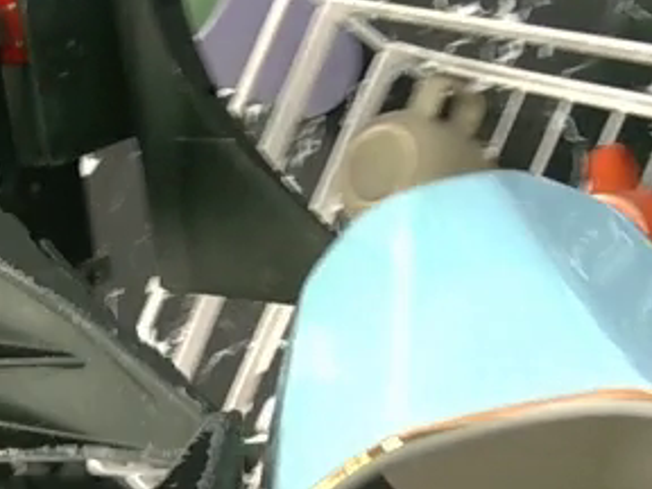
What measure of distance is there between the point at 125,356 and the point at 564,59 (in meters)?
0.358

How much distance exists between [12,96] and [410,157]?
19.6 centimetres

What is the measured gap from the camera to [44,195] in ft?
0.853

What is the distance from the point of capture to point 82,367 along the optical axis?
7.31 inches

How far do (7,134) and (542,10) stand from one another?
331 millimetres

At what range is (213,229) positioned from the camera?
27.4 cm

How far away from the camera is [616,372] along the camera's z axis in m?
0.095

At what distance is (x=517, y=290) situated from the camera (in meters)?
0.112

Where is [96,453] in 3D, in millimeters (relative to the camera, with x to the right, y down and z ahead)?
(-51, 46, 191)

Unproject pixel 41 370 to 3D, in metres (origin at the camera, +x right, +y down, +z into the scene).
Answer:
(-0.063, 0.028, 0.190)

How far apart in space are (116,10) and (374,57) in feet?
0.985

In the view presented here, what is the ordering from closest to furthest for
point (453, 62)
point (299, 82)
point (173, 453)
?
point (173, 453), point (299, 82), point (453, 62)

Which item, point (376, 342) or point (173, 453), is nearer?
point (376, 342)

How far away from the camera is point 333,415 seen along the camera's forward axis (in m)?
0.101

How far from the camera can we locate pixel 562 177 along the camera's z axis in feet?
1.501

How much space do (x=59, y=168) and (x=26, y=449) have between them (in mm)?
100

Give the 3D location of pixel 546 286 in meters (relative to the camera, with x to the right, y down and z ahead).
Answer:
(0.028, 0.005, 0.113)

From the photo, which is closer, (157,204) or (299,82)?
(157,204)

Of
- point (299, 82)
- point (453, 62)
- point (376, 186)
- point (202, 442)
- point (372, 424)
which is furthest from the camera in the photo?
point (453, 62)

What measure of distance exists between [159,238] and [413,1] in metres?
0.316

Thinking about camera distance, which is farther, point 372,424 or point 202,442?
point 202,442

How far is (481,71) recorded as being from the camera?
500 millimetres

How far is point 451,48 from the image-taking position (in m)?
0.522
